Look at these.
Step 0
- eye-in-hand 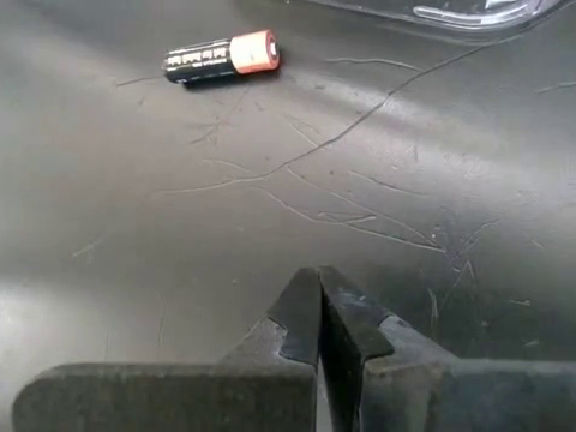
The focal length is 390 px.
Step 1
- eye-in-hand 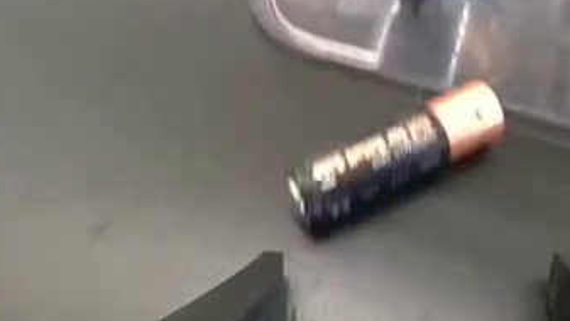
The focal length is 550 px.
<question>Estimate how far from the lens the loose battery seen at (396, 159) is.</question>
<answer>~11.2 centimetres</answer>
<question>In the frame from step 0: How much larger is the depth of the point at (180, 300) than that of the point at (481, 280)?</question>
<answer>~4.0 centimetres</answer>
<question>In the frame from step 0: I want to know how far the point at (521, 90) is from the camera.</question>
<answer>~12.3 centimetres</answer>
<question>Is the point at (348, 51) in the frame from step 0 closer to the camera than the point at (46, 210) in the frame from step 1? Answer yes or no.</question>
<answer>no</answer>
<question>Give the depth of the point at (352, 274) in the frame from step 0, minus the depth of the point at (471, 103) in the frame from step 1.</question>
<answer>2.4 centimetres</answer>
